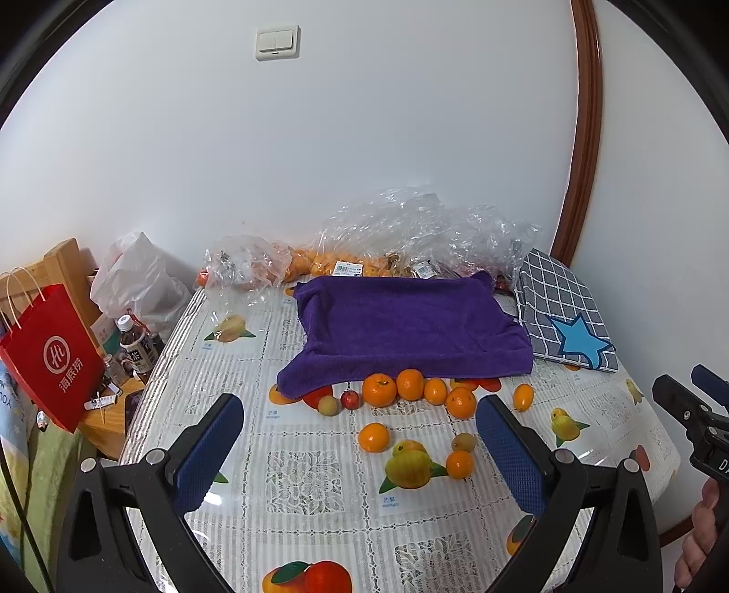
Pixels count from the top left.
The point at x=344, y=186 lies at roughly 57.1 cm from the camera.
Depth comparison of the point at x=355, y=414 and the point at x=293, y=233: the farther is the point at x=293, y=233.
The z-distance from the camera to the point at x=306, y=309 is 44.4 cm.
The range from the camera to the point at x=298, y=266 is 57.7 cm.
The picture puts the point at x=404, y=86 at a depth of 44.4 cm.
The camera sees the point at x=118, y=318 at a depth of 45.5 cm.
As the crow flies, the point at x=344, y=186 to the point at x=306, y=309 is 30.6 cm.
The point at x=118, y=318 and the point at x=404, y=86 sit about 80.6 cm from each other.
